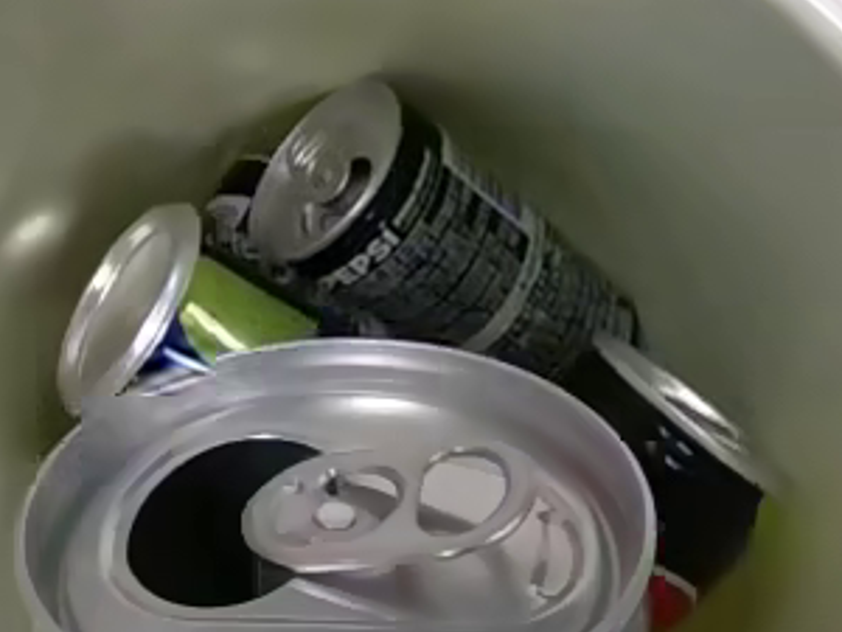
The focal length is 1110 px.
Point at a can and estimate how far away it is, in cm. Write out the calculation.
Position in the image: (363, 198)
Edge pixels: (385, 326), (502, 189)
Span in the image = sqrt((502 - 385)^2 + (326 - 189)^2) = 180 px
Actual span: about 4.2 cm
Depth = focal length * actual span / span in the image = 1110 * 4.2 / 180 = 25.9 cm
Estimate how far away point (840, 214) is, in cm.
19.5
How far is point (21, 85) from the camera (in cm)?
20.9
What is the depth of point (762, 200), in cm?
21.3
